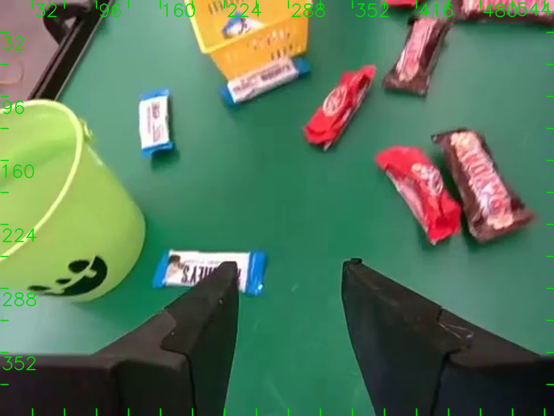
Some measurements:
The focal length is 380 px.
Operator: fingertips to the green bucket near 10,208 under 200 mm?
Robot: No.
